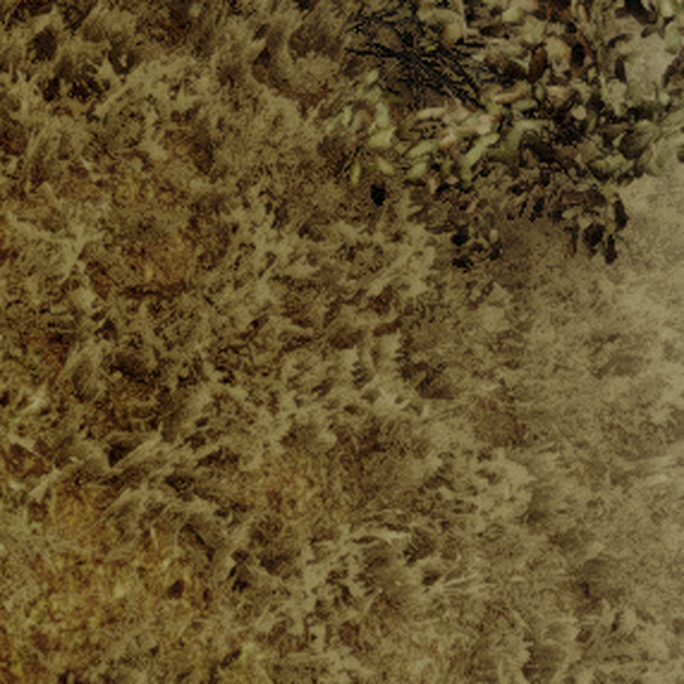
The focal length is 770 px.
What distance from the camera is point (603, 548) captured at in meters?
4.77

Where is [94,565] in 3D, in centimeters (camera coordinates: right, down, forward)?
(-103, 89, 332)

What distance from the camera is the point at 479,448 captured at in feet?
14.1

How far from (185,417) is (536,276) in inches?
94.5

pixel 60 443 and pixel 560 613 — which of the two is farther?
pixel 560 613

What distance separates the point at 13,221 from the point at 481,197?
2.95 metres

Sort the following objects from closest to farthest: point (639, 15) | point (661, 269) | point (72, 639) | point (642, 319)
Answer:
point (639, 15)
point (72, 639)
point (642, 319)
point (661, 269)

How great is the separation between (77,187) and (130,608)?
6.47 ft

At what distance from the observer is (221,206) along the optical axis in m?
4.20

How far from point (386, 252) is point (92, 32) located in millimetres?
2002

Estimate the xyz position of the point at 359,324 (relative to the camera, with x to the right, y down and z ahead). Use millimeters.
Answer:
(92, -128, 4196)

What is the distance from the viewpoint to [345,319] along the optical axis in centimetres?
415

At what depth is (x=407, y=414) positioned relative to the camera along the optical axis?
13.5 feet

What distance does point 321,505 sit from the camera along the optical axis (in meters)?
4.02

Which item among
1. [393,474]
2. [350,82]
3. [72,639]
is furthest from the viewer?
[350,82]

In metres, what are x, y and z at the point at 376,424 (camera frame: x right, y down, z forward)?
(0.18, 0.41, 4.25)

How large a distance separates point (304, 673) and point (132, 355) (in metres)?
1.56

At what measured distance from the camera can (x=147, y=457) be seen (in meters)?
3.27

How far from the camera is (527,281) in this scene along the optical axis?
4.92 meters

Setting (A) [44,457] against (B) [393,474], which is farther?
(B) [393,474]

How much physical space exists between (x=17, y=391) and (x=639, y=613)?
12.6 ft

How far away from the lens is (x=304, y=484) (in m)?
4.00

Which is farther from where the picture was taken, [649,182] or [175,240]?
[649,182]
